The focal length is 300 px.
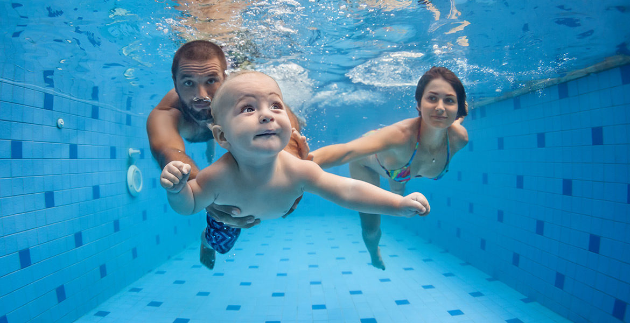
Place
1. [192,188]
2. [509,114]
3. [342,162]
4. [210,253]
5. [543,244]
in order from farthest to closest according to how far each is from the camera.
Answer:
[509,114] → [543,244] → [210,253] → [342,162] → [192,188]

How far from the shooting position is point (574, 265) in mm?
5355

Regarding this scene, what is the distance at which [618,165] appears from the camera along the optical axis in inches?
188

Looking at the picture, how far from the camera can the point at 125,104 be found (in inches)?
353

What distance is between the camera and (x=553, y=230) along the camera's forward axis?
230 inches

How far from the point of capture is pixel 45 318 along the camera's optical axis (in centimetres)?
474

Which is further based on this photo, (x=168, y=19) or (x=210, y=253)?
(x=168, y=19)

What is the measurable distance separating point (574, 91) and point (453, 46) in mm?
2477

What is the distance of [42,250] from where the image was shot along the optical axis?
15.7 feet

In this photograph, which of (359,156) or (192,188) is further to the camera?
(359,156)

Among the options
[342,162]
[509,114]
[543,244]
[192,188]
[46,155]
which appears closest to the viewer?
[192,188]

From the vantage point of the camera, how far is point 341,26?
5930mm

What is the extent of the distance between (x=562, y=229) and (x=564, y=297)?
1235 mm

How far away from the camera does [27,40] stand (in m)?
4.86

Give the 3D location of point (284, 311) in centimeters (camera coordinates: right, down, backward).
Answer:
(-59, 285, -570)

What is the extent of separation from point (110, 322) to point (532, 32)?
903 cm

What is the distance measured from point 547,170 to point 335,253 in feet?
19.3

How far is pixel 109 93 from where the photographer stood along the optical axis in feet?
26.6

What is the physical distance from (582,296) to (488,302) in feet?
4.91

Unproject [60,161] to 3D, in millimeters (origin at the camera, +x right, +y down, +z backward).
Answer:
(-4480, -5, -5277)

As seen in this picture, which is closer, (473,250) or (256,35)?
(256,35)

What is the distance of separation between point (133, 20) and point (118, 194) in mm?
3937

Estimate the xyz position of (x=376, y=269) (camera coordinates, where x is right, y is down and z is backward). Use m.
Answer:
(1.61, 2.85, -7.93)
